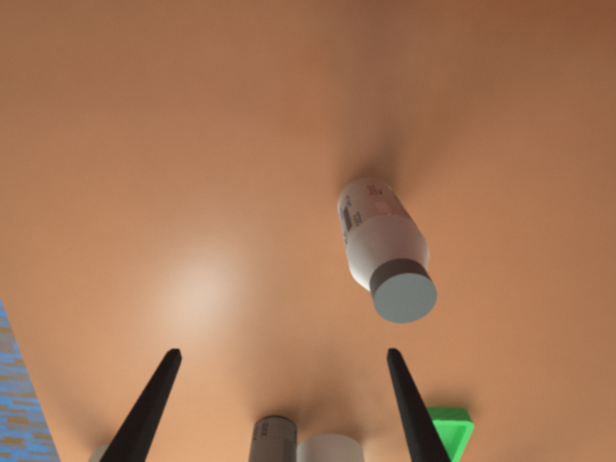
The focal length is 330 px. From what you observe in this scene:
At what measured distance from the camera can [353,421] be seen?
1.262 feet

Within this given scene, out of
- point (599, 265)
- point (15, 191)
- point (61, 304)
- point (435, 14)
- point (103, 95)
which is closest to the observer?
point (435, 14)

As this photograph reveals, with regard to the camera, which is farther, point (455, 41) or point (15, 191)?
point (15, 191)

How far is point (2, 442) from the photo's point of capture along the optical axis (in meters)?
1.707

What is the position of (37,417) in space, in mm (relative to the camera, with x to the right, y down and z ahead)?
(-1342, 923, 1611)

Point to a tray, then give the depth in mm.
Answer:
(452, 433), 390 mm

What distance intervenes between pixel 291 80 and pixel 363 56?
0.162 ft

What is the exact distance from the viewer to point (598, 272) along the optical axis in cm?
28.8

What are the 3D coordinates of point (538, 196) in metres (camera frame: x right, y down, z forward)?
(0.181, -0.027, 0.256)

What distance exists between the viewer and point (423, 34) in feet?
0.675

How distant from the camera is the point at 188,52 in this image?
0.211 metres

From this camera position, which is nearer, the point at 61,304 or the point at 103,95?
the point at 103,95

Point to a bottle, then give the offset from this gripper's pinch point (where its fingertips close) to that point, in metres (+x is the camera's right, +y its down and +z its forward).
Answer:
[386, 250], offset (0.047, -0.027, 0.069)

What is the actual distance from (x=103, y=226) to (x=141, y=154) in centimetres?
7.5

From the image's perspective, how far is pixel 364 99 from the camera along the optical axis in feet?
0.733

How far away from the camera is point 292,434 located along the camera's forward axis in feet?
1.202

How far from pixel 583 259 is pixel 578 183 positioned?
7.5 cm

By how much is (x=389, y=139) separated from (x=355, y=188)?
0.043 metres

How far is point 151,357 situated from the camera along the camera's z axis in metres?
0.337
